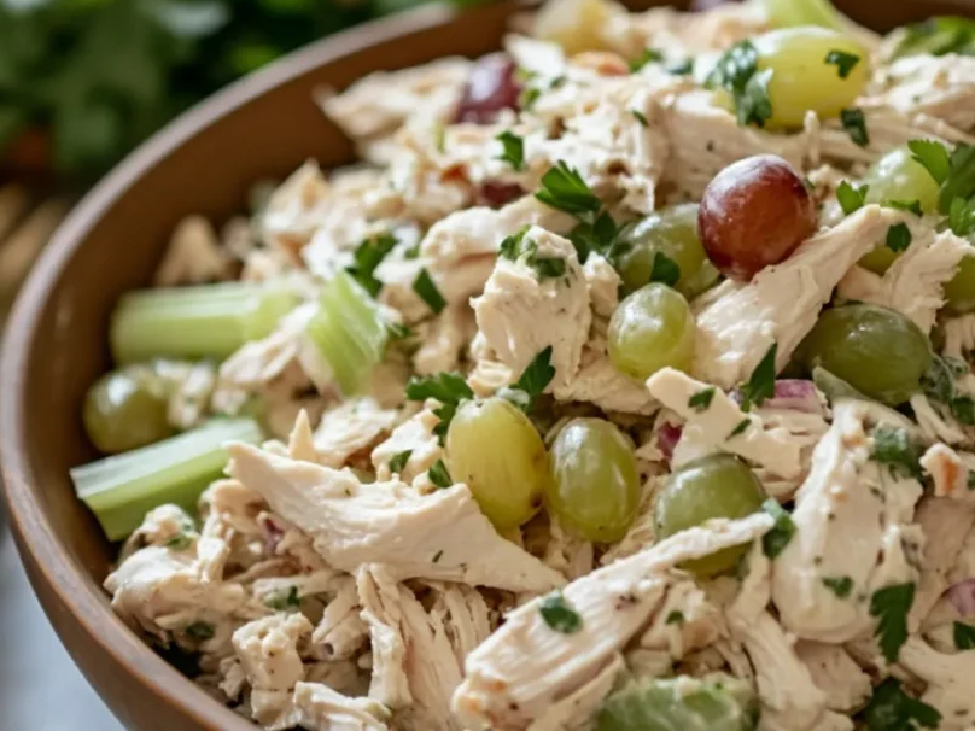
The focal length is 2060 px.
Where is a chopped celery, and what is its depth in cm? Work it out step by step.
Location: (157, 475)
Edges: (91, 506), (258, 428)
Size in pixels = sqrt((258 - 91)^2 + (506 - 428)^2) = 184 px
True size ≈ 3.5 cm
Distance from the camera = focal length * true size / size in pixels = 2060 * 3.5 / 184 = 39.2 cm
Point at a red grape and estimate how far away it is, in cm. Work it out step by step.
Location: (754, 215)
Edges: (716, 265), (793, 168)
Size in pixels = sqrt((793 - 716)^2 + (265 - 168)^2) = 124 px
True size ≈ 2.1 cm
Distance from the camera = focal length * true size / size in pixels = 2060 * 2.1 / 124 = 34.9 cm
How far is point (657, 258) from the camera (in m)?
0.36
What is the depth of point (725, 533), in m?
0.33
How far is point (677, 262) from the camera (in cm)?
36.0
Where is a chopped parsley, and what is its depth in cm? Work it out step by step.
Location: (743, 82)
Edges: (729, 48), (762, 126)
Size in pixels = sqrt((762 - 729)^2 + (126 - 48)^2) = 85 px
True size ≈ 1.6 cm
Distance from the camera = focal length * true size / size in pixels = 2060 * 1.6 / 85 = 38.8 cm
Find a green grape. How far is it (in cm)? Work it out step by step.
Location: (869, 351)
Edges: (806, 334), (926, 368)
Size in pixels = sqrt((926 - 806)^2 + (368 - 334)^2) = 125 px
True size ≈ 2.1 cm
Distance from the camera = focal length * true size / size in pixels = 2060 * 2.1 / 125 = 34.6 cm
